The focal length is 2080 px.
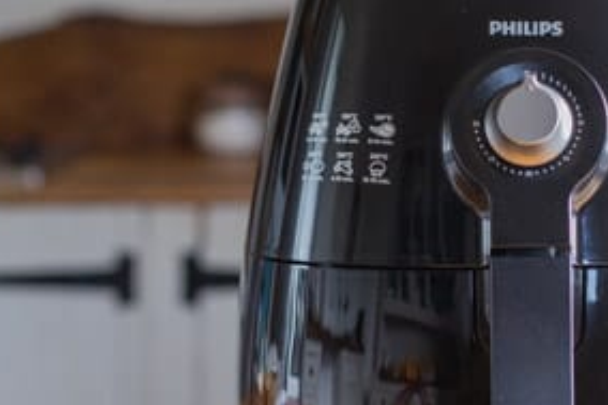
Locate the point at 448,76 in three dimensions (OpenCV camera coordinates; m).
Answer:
(0.05, -0.05, 0.78)

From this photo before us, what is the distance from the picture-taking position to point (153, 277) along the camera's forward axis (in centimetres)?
305

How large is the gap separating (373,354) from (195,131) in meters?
2.80

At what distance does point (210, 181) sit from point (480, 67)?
2.40 m

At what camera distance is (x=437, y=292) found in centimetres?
78

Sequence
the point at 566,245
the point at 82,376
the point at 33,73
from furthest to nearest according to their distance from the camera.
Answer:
the point at 33,73
the point at 82,376
the point at 566,245

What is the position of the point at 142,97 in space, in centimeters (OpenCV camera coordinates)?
(-28, -18, 365)

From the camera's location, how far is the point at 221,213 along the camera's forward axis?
119 inches

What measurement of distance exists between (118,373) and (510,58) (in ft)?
7.70

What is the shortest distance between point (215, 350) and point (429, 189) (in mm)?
2308

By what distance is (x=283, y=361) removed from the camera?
82 centimetres

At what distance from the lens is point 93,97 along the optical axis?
365cm

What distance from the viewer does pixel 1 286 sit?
304 centimetres

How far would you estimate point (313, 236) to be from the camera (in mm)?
806

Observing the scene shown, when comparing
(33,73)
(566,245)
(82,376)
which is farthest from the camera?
(33,73)

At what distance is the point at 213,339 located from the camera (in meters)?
3.06

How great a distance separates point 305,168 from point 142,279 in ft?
7.40

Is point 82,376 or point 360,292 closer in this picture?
point 360,292

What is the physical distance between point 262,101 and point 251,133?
6cm

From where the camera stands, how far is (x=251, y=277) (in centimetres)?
85

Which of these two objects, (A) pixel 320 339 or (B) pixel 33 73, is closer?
(A) pixel 320 339

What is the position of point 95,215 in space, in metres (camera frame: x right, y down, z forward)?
(-0.30, 0.02, 3.02)
